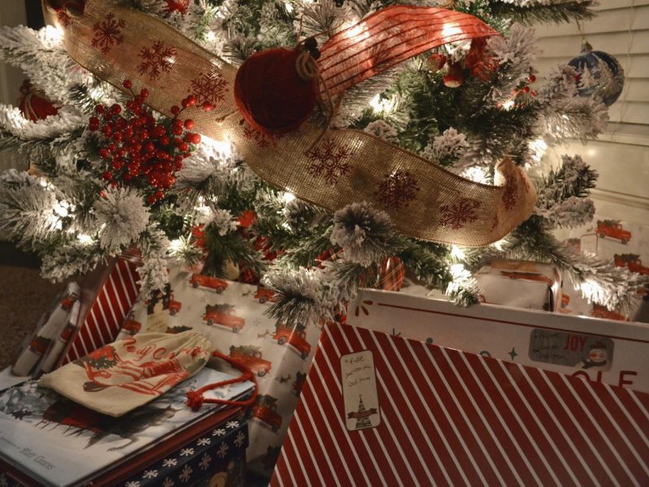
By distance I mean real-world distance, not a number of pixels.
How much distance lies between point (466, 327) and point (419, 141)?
32 cm

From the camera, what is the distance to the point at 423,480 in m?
0.77

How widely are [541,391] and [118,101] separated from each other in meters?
0.77

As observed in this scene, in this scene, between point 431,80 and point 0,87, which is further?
point 0,87

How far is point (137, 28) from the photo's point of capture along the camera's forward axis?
2.88 feet

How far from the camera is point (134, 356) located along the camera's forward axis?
999 millimetres

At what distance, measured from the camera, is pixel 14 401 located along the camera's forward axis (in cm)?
88

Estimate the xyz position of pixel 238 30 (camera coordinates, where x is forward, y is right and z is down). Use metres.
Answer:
(0.89, -0.13, -0.32)

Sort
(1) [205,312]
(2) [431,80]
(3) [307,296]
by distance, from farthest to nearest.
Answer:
(1) [205,312] → (2) [431,80] → (3) [307,296]

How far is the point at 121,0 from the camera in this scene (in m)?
0.89

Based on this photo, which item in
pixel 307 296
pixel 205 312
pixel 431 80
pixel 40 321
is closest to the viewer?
pixel 307 296

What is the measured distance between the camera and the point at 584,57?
112cm

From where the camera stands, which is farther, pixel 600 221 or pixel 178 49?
pixel 600 221

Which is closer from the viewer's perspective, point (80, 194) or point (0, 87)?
point (80, 194)

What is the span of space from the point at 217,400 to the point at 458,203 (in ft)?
1.55

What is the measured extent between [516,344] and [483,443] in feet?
0.47

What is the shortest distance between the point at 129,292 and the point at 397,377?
69 centimetres

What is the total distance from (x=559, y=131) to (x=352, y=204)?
0.40 meters

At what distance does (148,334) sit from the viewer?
3.48 ft

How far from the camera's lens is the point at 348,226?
0.70 metres

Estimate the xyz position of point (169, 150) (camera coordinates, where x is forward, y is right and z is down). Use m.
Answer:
(0.91, -0.24, -0.15)

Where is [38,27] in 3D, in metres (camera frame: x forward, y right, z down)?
(2.53, -1.25, -0.95)

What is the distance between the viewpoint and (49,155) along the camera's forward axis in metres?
0.92
